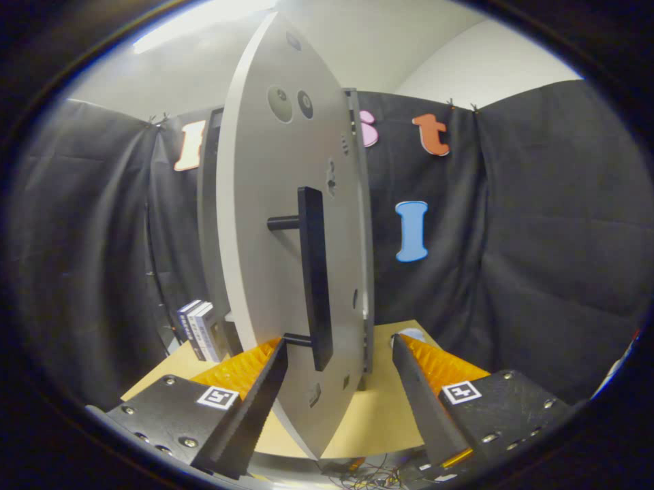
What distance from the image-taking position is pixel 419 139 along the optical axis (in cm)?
89.5

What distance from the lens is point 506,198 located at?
83.1 cm

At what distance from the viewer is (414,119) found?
34.49 inches

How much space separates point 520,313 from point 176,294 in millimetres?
1690

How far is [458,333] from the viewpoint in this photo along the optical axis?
1.083 m

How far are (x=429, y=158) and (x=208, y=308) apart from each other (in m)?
1.209

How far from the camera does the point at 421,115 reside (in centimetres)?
87.7

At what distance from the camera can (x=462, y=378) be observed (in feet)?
0.252

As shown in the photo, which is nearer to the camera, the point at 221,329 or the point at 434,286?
the point at 221,329

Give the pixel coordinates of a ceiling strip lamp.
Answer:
[199,24]

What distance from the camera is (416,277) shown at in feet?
3.260

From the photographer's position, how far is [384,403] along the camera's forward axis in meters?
0.464

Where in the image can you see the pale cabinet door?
[259, 263]

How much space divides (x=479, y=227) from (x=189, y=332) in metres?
1.442

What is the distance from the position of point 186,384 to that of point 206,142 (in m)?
0.566

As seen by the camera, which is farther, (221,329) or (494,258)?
(494,258)

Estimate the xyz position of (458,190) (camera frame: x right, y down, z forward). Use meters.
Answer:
(0.648, -0.322, 0.943)

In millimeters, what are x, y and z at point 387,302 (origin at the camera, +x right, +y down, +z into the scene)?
(290, 315, 1006)

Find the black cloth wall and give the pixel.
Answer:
[533,231]

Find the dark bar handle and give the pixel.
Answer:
(314,272)
